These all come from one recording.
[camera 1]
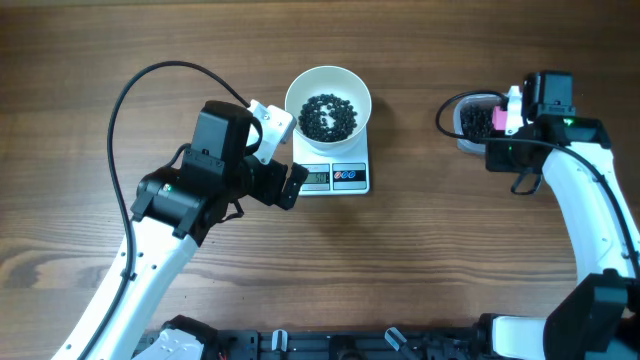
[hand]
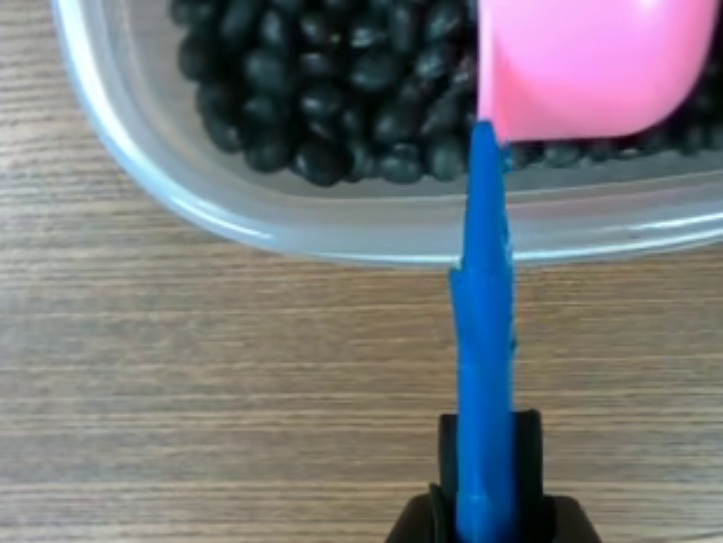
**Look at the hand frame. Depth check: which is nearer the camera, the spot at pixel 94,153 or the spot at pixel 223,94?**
The spot at pixel 223,94

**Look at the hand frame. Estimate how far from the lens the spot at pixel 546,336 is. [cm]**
20.4 centimetres

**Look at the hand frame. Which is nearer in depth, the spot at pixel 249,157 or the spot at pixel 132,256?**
The spot at pixel 249,157

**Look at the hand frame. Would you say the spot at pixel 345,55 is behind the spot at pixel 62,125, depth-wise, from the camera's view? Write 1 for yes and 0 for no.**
0

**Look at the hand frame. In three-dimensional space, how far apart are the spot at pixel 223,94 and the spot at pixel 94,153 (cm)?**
7.5 centimetres

